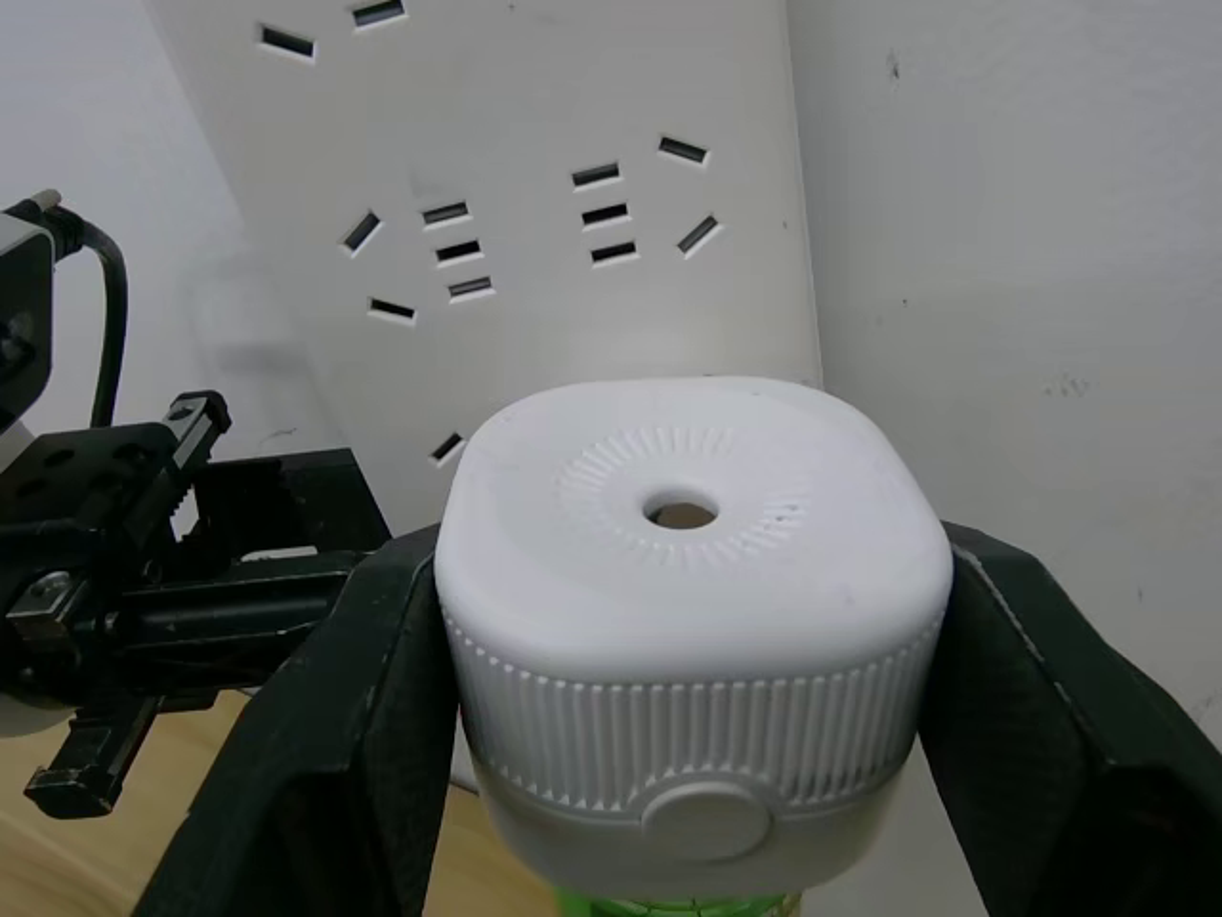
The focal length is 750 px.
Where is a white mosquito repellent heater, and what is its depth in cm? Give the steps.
Position in the image: (694, 572)
Endpoints: (453, 650), (938, 624)
Span in the image = √((938 - 453)² + (650 - 624)²) = 486 px
Real span ≈ 4.7 cm
Depth = focal length × real span / span in the image = 750 × 4.7 / 486 = 7.3 cm
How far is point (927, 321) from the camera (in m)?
0.15
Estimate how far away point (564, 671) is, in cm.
6.6
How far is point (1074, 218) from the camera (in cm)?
12.9
